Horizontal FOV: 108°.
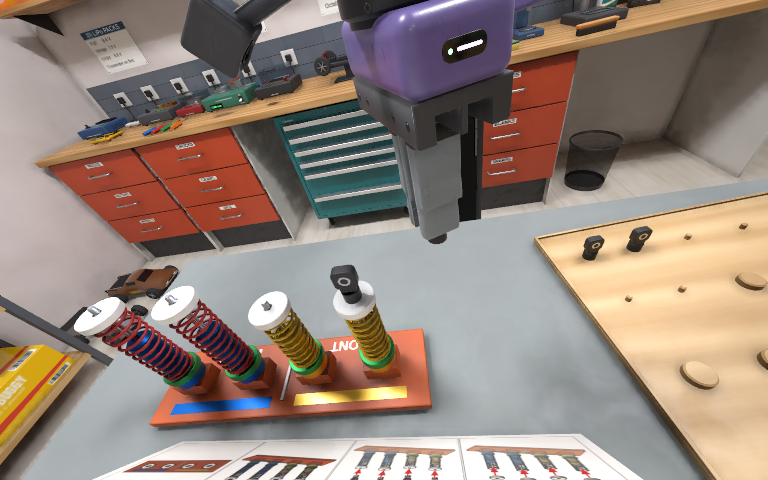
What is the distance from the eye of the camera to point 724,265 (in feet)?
1.13

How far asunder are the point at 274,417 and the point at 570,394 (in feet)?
1.04

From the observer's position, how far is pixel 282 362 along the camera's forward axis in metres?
0.36

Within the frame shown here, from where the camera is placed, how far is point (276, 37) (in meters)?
1.68

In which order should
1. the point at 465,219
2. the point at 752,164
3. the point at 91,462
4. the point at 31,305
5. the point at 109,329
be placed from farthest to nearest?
the point at 752,164, the point at 31,305, the point at 465,219, the point at 91,462, the point at 109,329

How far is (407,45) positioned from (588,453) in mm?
301

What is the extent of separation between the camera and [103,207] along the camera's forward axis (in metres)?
1.81

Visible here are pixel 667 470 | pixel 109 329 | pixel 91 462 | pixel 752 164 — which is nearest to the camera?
pixel 667 470

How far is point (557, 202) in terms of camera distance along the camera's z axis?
1.72m

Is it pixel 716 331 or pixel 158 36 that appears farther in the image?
pixel 158 36

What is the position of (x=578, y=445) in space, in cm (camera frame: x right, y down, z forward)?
(16.1, 17.0, 23.1)

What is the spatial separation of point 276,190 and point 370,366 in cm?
173.3

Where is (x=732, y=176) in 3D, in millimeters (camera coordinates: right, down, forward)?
(1979, -361, 1587)

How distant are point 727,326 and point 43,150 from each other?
9.236 ft

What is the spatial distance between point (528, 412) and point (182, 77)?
8.102 ft

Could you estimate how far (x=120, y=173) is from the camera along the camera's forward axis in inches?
64.52

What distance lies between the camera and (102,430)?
357 mm

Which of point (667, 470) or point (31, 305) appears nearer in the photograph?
point (667, 470)

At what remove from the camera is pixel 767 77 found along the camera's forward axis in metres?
1.38

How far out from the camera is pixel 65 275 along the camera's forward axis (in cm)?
168.1

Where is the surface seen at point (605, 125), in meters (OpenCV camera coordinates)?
(1.556, -0.804, 1.963)

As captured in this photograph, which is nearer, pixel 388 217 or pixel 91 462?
pixel 91 462

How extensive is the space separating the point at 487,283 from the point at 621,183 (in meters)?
1.92
